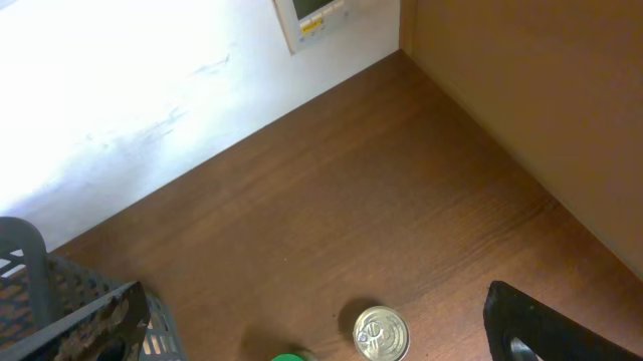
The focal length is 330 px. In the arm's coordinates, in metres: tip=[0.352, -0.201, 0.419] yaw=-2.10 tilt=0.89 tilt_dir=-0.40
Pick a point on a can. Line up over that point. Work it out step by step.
Can: at (382, 332)
Where the gripper would land: (365, 328)
Error right in the image ≈ 0.022 m
Error up in the image ≈ -0.004 m
Image right, in the arm's axes = (cos(yaw), sin(yaw)) = (cos(-2.10), sin(-2.10)) = (-0.505, -0.863)
Image up, in the arm's axes = (-sin(yaw), cos(yaw)) = (0.863, -0.505)
Move = error right × image right + error up × image up = 0.022 × (-0.505, -0.863) + (-0.004) × (0.863, -0.505) = (-0.015, -0.017) m
Target = tip + move = (0.352, -0.201) + (-0.015, -0.017) = (0.337, -0.218) m
Distance to move = √((-0.015)² + (-0.017)²) = 0.023 m
Lined up already (within 0.02 m)? 0.023 ≥ 0.02, so no
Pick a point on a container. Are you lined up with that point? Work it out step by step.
Container: at (60, 300)
Where the gripper would land: (365, 328)
Error right in the image ≈ -0.271 m
Error up in the image ≈ 0.018 m
Image right, in the arm's axes = (cos(yaw), sin(yaw)) = (cos(-2.10), sin(-2.10)) = (-0.505, -0.863)
Image up, in the arm's axes = (-sin(yaw), cos(yaw)) = (0.863, -0.505)
Move = error right × image right + error up × image up = -0.271 × (-0.505, -0.863) + 0.018 × (0.863, -0.505) = (0.152, 0.225) m
Target = tip + move = (0.352, -0.201) + (0.152, 0.225) = (0.504, 0.024) m
Distance to move = √(0.152² + 0.225²) = 0.272 m
Lined up (within 0.02 m)? 0.272 ≥ 0.02, so no
